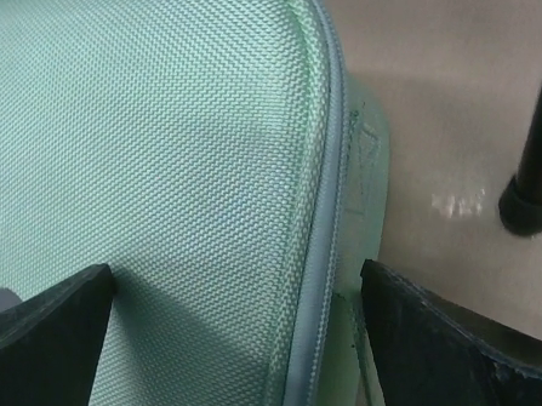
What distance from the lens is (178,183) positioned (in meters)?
0.131

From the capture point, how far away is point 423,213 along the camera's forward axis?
0.194m

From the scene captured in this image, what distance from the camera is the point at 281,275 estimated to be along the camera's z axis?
0.120 metres

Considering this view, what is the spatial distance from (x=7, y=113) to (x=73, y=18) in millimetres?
40

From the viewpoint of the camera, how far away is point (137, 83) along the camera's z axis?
0.137 meters

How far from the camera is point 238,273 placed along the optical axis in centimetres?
12.4

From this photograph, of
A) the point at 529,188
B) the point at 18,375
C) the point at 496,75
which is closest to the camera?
the point at 18,375

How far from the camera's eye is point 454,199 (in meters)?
0.190

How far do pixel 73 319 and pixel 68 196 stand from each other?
0.050 meters

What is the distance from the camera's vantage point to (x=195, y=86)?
0.130 meters

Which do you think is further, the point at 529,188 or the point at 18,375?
the point at 529,188

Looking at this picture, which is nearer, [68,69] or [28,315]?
[28,315]

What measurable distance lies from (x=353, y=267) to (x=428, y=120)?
0.078 m

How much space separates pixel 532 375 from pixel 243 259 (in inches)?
2.91

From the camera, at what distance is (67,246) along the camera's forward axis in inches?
5.79

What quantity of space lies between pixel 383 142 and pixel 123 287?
0.360 feet

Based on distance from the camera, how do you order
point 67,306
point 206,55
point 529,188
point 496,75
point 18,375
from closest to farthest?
point 18,375 → point 67,306 → point 206,55 → point 529,188 → point 496,75

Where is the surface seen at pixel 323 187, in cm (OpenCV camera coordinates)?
(1.3, -0.4, 12.0)

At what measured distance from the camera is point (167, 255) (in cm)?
13.2

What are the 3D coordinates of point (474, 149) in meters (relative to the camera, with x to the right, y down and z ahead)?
(0.078, -0.020, 0.189)

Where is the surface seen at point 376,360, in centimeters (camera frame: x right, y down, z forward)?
(2.9, 4.3, 13.1)

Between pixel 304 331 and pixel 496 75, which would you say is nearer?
pixel 304 331

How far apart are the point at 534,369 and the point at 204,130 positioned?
3.64 inches
